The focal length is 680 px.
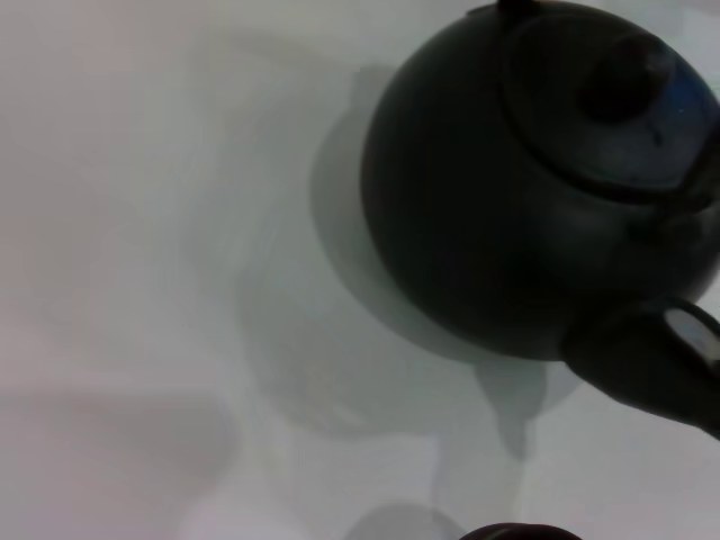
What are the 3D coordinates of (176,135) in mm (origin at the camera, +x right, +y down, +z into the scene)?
(-71, -55, 276)

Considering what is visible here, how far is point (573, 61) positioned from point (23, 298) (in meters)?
0.192

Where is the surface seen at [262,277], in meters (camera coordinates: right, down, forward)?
(-0.033, 0.002, 0.254)

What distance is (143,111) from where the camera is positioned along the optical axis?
0.278 metres

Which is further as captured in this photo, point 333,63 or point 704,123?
point 333,63

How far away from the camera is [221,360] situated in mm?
237

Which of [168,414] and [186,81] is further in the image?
[186,81]

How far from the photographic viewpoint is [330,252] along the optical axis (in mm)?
265

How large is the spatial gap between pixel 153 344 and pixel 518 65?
14.9 cm

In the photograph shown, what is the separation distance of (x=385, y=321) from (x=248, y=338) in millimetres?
51

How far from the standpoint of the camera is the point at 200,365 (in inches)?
9.23

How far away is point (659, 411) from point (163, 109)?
0.212m

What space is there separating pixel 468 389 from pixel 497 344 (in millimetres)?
30

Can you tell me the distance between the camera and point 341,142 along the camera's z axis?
0.955ft

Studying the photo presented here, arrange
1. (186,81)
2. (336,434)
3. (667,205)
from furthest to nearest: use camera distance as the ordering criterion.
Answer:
(186,81) → (336,434) → (667,205)

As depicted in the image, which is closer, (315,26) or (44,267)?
(44,267)

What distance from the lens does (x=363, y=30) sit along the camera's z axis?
32.4 cm

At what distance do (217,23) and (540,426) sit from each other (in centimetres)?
21.8

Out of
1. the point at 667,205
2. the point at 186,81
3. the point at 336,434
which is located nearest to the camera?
the point at 667,205

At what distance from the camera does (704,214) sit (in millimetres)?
199

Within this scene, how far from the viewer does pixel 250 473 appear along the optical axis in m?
0.221

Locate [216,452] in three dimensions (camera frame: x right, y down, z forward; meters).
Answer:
(-0.044, 0.058, 0.222)

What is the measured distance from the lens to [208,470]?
0.219m
